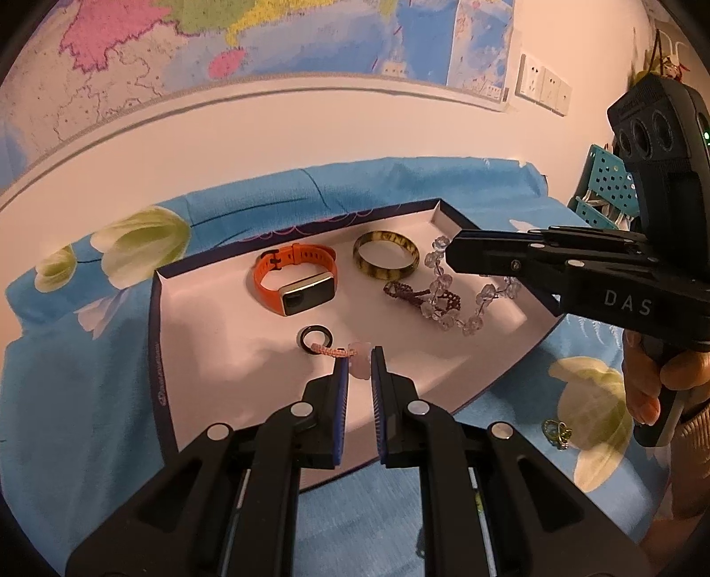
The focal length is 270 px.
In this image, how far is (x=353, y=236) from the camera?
10.15 inches

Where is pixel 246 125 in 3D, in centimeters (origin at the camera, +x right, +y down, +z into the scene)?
(-11.2, -16.2, 22.5)

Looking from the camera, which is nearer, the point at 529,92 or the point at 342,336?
the point at 342,336

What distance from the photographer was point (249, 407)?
5.76 inches

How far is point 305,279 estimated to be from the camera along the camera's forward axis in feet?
0.624

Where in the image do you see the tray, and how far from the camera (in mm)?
[156,355], 137 mm

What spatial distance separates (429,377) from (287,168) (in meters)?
0.255

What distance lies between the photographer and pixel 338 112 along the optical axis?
0.261 meters

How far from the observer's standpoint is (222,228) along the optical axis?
0.261m

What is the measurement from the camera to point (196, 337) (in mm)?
173

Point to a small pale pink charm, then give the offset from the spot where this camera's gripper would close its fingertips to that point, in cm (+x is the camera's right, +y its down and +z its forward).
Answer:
[360, 362], offset (0.2, 0.6, 1.2)

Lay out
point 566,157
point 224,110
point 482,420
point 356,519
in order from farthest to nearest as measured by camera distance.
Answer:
point 566,157 > point 224,110 > point 482,420 > point 356,519

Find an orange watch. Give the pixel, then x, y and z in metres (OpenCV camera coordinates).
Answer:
(295, 284), at (-0.042, -0.001, 0.186)

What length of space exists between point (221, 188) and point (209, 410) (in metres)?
0.217

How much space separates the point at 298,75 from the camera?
21.1 cm

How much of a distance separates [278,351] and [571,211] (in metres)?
0.572

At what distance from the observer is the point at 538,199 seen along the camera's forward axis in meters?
0.425

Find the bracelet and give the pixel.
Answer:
(448, 306)

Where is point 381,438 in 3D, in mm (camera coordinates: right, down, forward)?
(7, 45, 73)

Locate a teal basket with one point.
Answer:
(608, 178)

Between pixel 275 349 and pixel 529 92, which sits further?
pixel 529 92

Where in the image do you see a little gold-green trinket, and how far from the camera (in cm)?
[557, 433], 13.9 cm

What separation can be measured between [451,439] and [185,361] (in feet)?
0.570
